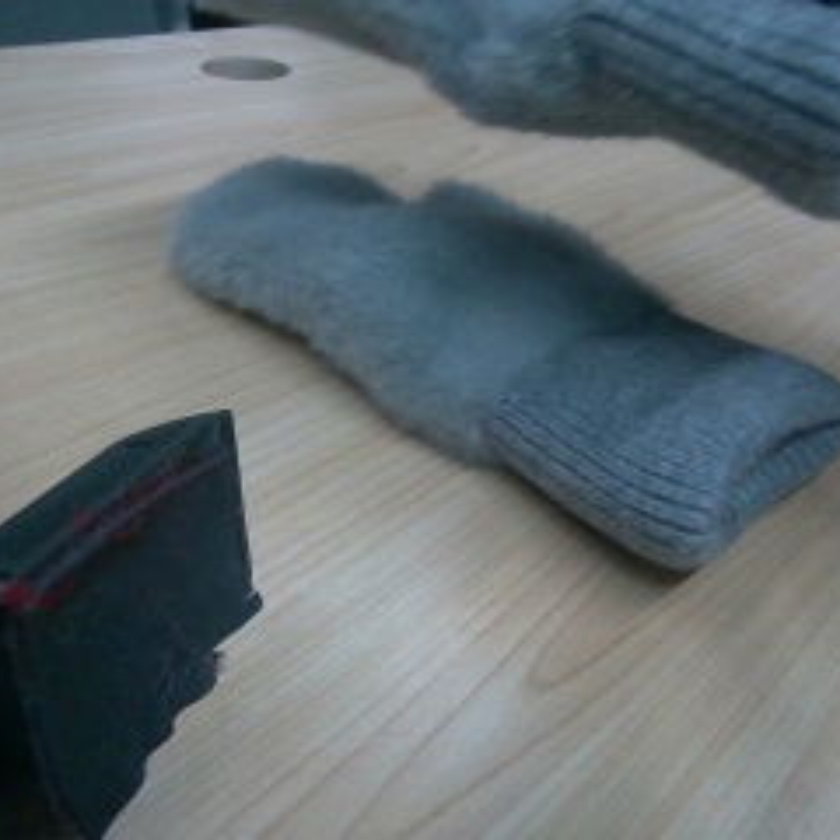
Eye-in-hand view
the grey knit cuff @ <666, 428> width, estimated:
66 mm
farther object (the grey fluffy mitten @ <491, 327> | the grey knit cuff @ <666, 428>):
the grey fluffy mitten
